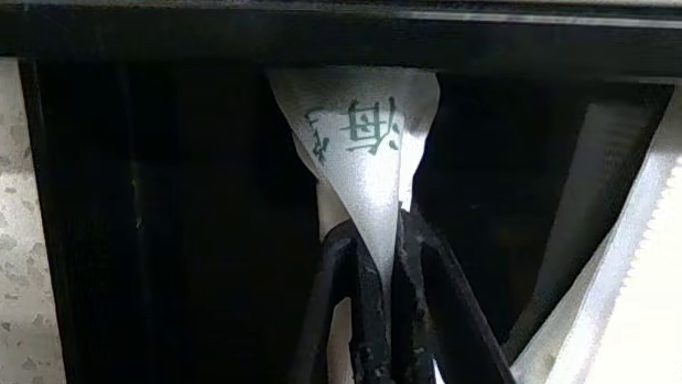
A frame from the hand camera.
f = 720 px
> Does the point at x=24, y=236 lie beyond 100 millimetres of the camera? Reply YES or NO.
YES
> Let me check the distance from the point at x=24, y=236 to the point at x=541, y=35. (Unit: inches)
5.3
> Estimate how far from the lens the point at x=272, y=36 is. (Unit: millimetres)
90
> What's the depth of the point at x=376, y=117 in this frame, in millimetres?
120
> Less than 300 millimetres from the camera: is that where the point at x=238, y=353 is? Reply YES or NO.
YES
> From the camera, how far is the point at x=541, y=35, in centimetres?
9.0
